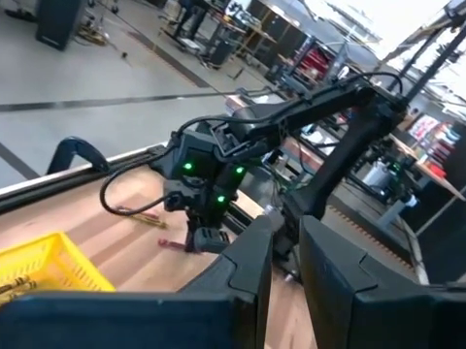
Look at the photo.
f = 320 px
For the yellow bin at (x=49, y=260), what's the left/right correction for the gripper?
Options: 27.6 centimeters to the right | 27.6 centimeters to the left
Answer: 27.6 centimeters to the left
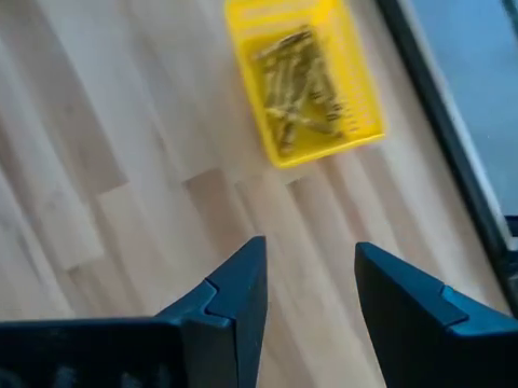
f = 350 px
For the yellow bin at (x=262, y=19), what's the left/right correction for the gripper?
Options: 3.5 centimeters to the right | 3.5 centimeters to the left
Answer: 3.5 centimeters to the left
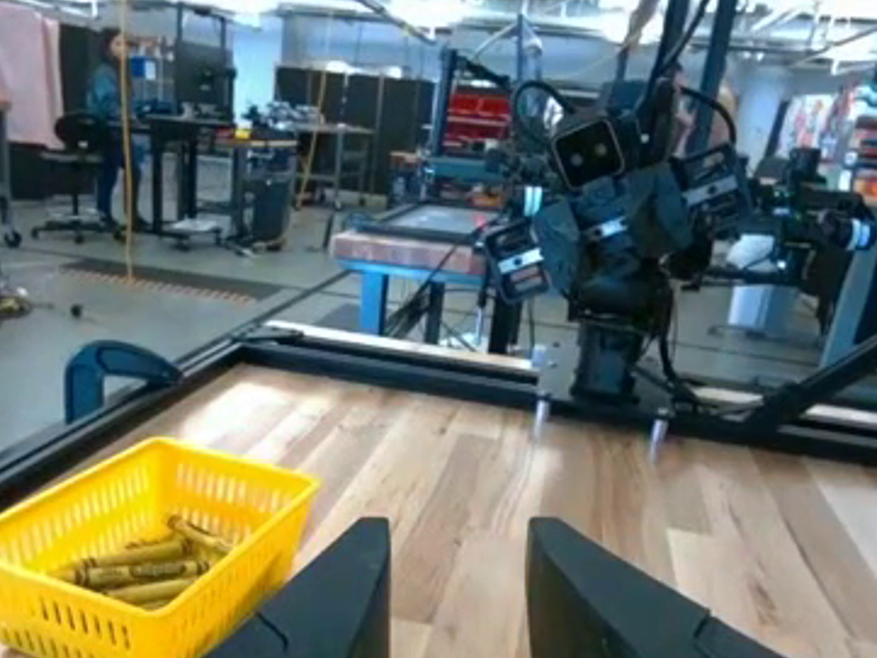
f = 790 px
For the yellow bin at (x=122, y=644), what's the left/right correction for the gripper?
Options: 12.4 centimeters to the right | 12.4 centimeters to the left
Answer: 12.4 centimeters to the left
